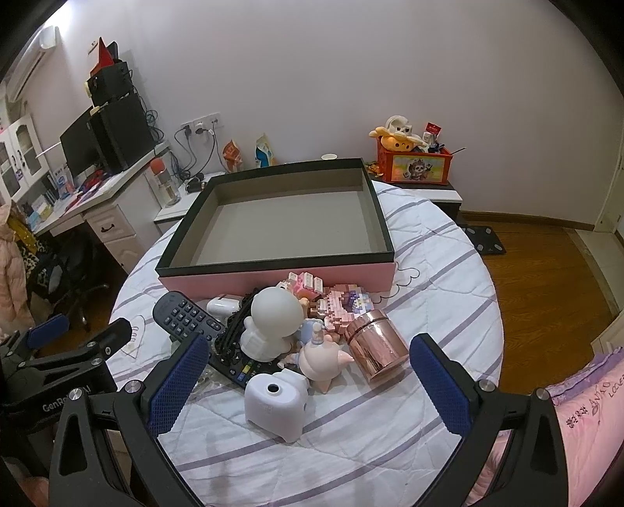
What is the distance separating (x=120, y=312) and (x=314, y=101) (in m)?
1.123

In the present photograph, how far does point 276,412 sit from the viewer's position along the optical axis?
0.153m

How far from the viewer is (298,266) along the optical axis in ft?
0.786

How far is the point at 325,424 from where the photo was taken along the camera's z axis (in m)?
0.175

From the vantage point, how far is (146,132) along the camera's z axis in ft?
3.002

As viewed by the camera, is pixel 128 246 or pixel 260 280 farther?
pixel 128 246

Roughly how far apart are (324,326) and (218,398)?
0.426ft

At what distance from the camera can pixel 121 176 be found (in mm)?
797

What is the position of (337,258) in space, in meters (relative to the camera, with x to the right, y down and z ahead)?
(0.028, -0.008, 0.231)

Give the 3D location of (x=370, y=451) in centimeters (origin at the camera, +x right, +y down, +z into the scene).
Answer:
(5.2, 15.2, 15.2)

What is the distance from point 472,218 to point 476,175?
0.328 m

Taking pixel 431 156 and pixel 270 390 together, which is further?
pixel 431 156

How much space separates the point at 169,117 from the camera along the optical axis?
96.5 cm

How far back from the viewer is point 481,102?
77.9 cm

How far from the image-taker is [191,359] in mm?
91

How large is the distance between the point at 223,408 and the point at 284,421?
0.252 feet

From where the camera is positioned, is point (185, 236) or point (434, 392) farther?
point (185, 236)

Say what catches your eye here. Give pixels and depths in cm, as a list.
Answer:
- pink pig toy [322,359]: 19.0 cm
- rose-gold tin [374,345]: 18.4 cm
- red toy box [413,164]: 90.9 cm
- black remote [183,316]: 22.1 cm
- white box-shaped toy [275,402]: 15.4 cm
